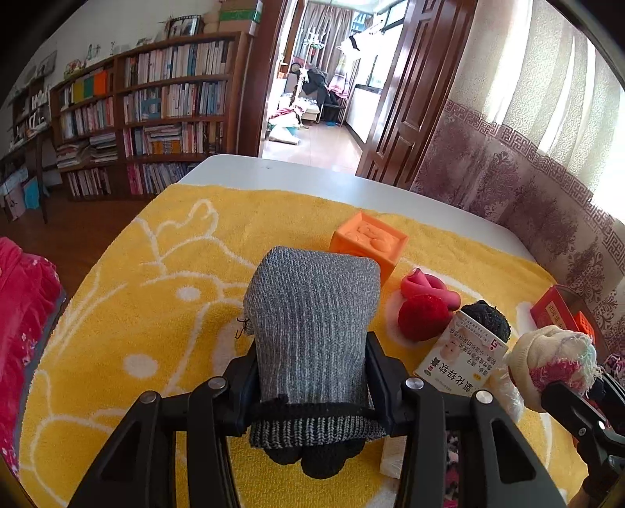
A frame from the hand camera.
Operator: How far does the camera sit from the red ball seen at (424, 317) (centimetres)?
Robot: ~16.8 centimetres
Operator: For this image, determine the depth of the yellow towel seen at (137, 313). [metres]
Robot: ~0.146 metres
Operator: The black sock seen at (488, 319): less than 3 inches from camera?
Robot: nope
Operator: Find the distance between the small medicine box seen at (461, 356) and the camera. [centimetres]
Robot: ~12.5 centimetres
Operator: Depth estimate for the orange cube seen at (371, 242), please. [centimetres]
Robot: ~19.0 centimetres
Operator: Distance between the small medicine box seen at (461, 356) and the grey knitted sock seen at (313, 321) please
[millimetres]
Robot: ~103 millimetres
